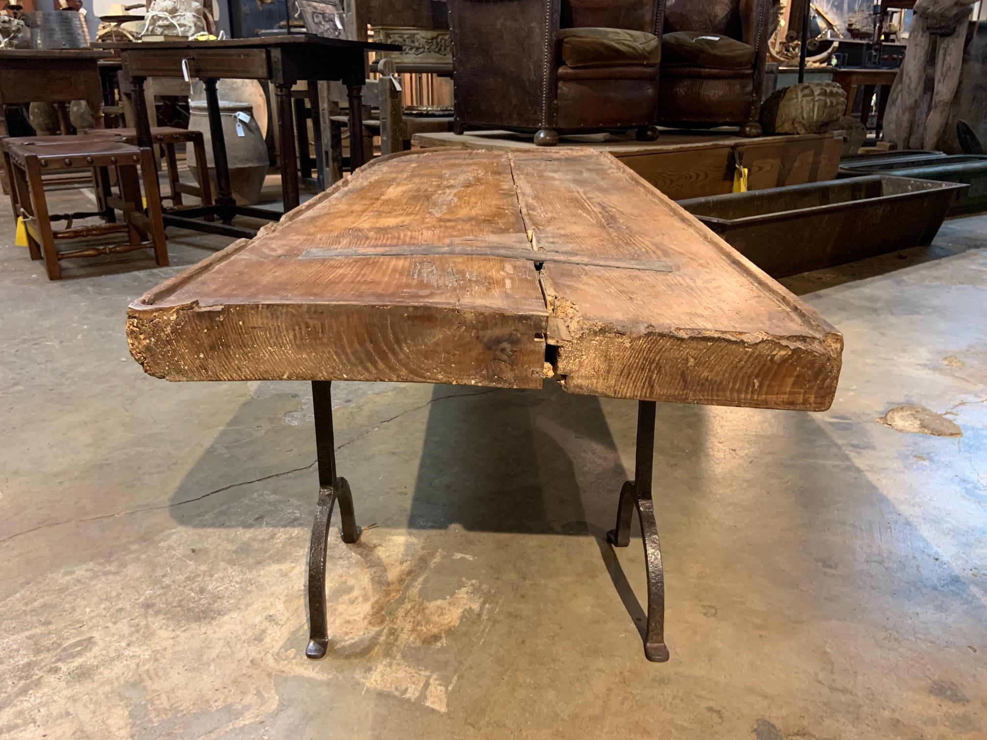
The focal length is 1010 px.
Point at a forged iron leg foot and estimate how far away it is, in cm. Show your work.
Pixel: (323, 519)
Edge pixels: (319, 657), (329, 381)
Span in the image = √((329 - 319)² + (657 - 381)²) = 276 px
Actual span ≈ 36.3 cm
Depth = focal length · actual span / span in the image = 1010 · 36.3 / 276 = 132.8 cm
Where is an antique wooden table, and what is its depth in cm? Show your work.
Pixel: (492, 310)
Edge pixels: (132, 305), (838, 335)
Span in the image = √((838 - 132)² + (335 - 305)²) = 707 px
Actual span ≈ 76.0 cm
Depth = focal length · actual span / span in the image = 1010 · 76.0 / 707 = 108.6 cm
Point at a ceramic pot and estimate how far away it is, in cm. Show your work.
Pixel: (236, 150)
Edge pixels: (204, 101), (258, 200)
Span in the image = √((258 - 204)² + (200 - 101)²) = 113 px
Actual span ≈ 39.8 cm
Depth = focal length · actual span / span in the image = 1010 · 39.8 / 113 = 355.7 cm
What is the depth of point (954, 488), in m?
1.571
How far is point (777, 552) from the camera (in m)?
1.425
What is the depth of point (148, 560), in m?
1.398
